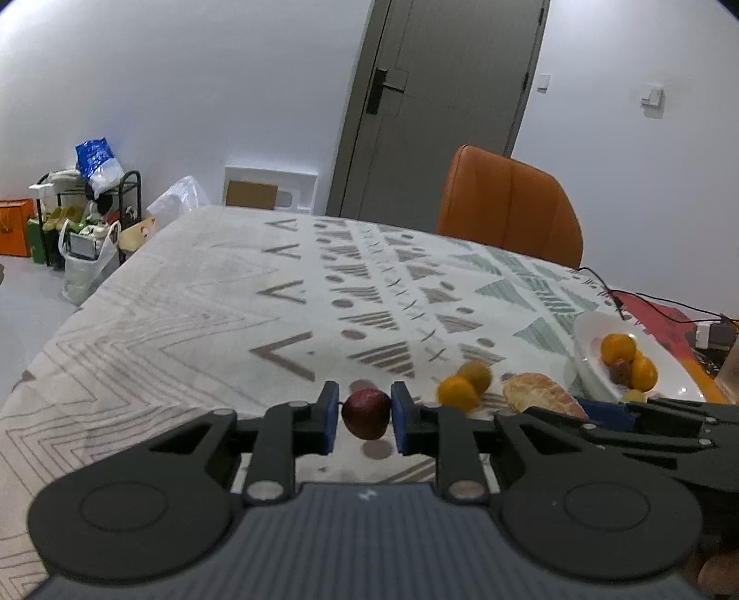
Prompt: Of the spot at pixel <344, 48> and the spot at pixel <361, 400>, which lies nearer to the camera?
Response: the spot at pixel <361, 400>

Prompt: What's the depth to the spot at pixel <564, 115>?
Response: 1.210 m

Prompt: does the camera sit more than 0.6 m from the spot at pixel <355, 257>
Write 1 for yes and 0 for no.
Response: 0

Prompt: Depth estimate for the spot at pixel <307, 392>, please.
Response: 0.209 m

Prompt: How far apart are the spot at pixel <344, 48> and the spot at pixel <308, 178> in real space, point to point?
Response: 0.667 m

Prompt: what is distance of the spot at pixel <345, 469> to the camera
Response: 0.166 m

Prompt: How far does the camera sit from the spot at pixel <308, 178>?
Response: 1.558 m

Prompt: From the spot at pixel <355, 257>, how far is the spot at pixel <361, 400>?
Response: 0.271 m

